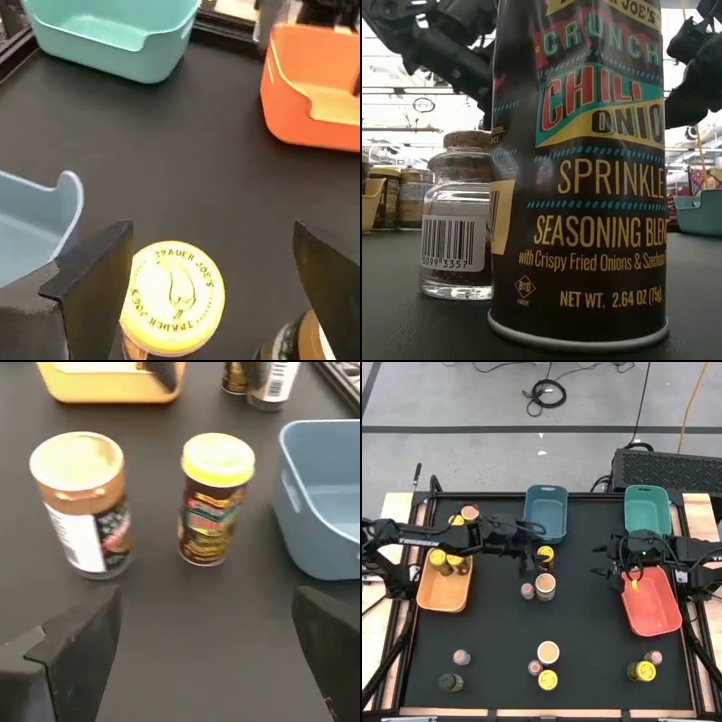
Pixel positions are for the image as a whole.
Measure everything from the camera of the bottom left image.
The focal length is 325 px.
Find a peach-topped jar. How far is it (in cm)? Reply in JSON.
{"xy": [79, 502], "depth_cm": 20.1}
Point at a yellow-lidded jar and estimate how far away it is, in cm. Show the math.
Pixel: (213, 497)
Edge pixels: (183, 498), (242, 501)
Apparent size = √((242 − 183)² + (501 − 498)²) = 59 px
Real size ≈ 4.4 cm
Distance = focal length × real size ÷ apparent size = 325 × 4.4 ÷ 59 = 24.2 cm
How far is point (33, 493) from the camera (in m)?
0.34
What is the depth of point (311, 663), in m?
0.09
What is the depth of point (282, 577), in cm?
29.5
